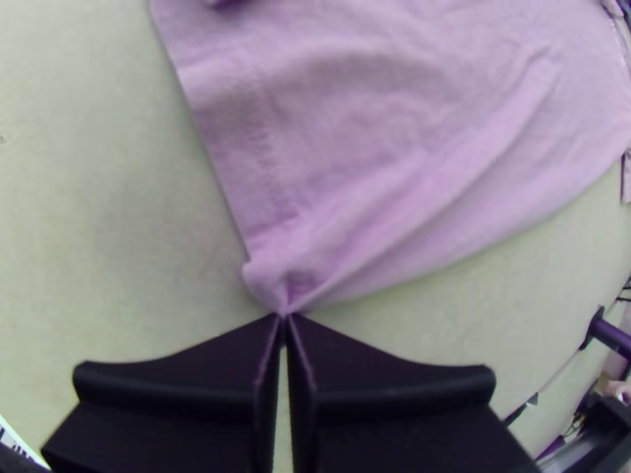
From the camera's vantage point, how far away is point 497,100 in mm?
134

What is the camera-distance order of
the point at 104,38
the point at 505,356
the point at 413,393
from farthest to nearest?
the point at 505,356 → the point at 104,38 → the point at 413,393

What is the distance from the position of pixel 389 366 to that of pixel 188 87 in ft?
0.35

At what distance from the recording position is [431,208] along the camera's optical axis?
130 millimetres

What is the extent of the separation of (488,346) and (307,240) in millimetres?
161

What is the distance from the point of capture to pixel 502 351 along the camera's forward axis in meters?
0.19

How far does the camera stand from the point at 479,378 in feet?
0.14

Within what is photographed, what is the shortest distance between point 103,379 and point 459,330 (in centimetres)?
18.1

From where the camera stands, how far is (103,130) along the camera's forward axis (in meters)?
0.09

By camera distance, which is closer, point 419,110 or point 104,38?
point 104,38

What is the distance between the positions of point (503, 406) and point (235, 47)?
1.141 ft

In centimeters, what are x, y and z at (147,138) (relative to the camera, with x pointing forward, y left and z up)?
(9.7, 6.2, 3.7)

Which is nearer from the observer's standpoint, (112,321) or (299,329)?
(299,329)

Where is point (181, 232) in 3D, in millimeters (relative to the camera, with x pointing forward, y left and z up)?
(109, 51, 2)

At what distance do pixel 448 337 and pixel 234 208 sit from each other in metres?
0.14

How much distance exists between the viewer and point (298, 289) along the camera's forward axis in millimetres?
122

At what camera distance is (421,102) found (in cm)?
12.2

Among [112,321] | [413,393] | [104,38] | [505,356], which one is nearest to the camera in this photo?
[413,393]

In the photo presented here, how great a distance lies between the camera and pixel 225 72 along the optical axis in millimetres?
96

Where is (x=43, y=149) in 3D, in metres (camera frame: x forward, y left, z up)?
(0.083, 0.110, 0.038)

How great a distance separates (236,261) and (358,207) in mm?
54

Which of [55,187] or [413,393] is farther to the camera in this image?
[55,187]

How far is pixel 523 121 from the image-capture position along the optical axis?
0.14m
